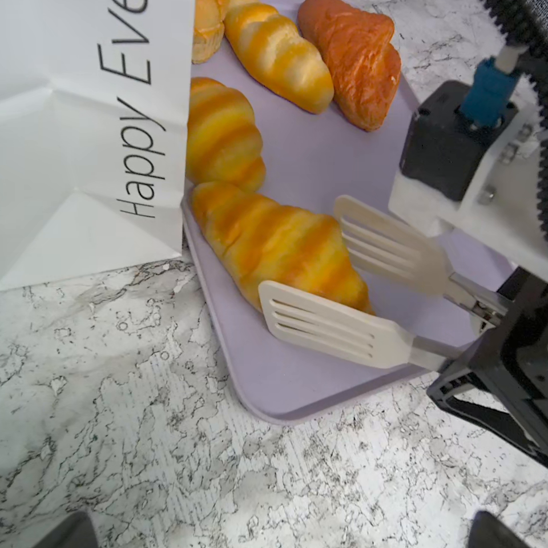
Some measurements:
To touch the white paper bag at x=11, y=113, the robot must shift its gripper 9.8 cm to the left, 8.7 cm up and 9.8 cm forward.
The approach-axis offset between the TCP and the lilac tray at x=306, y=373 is 15.1 cm.
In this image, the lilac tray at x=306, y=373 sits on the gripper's right.
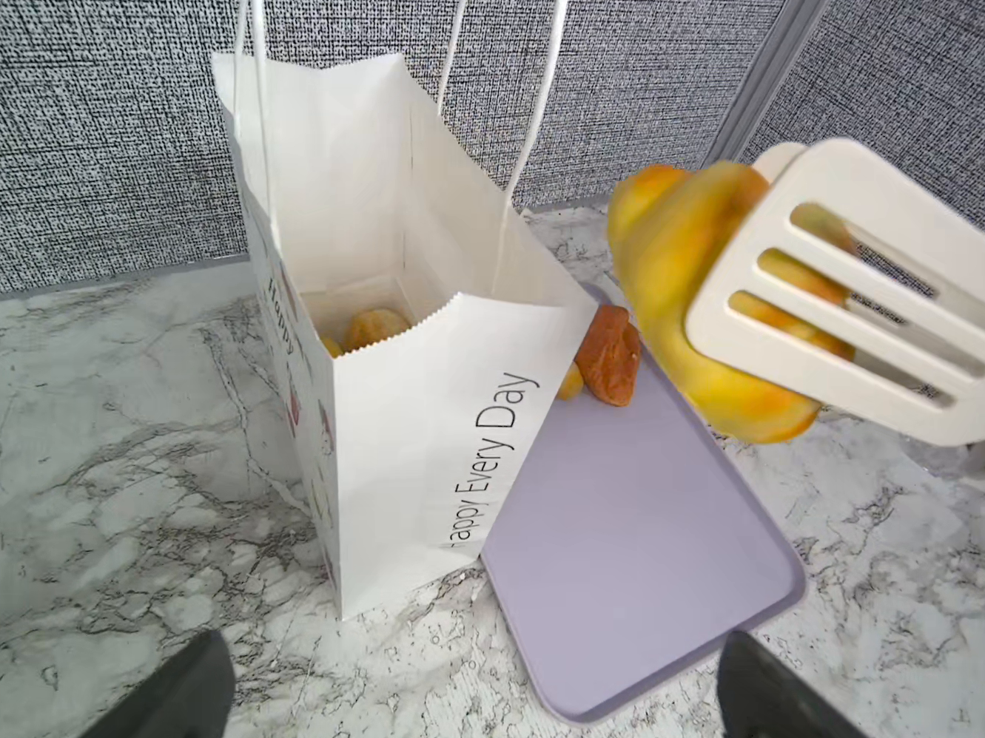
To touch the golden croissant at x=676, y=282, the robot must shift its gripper 5.6 cm to the right, 4.9 cm up and 6.6 cm forward.
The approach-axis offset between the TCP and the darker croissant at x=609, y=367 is 38.8 cm.
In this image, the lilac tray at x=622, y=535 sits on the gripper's right.
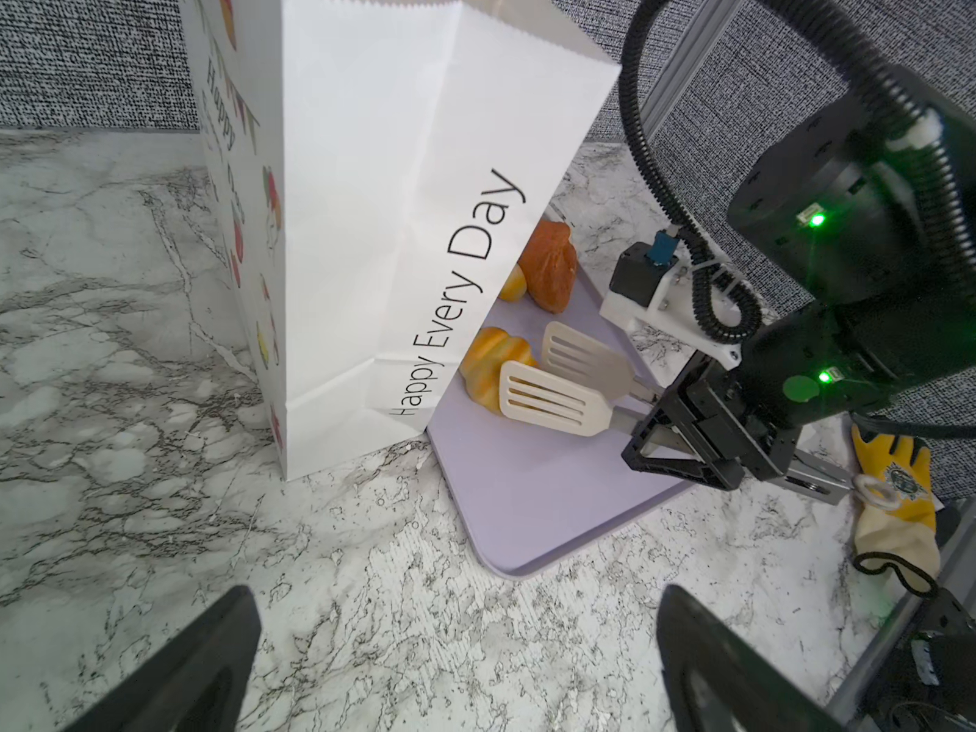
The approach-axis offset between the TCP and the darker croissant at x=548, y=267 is 39.0 cm.
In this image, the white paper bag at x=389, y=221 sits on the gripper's left.
